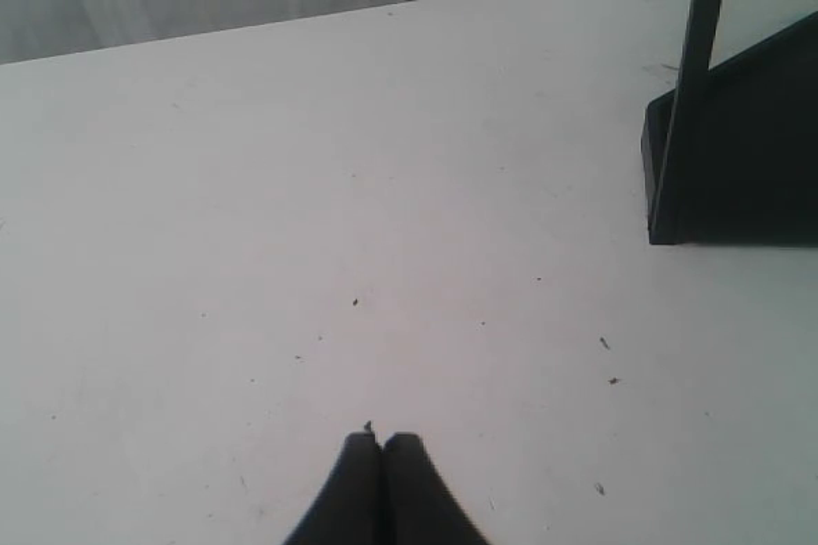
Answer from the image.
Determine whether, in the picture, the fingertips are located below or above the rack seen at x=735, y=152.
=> The fingertips appear below the rack seen at x=735, y=152 in the picture.
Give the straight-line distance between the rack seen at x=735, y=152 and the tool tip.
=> It's 14.2 inches.
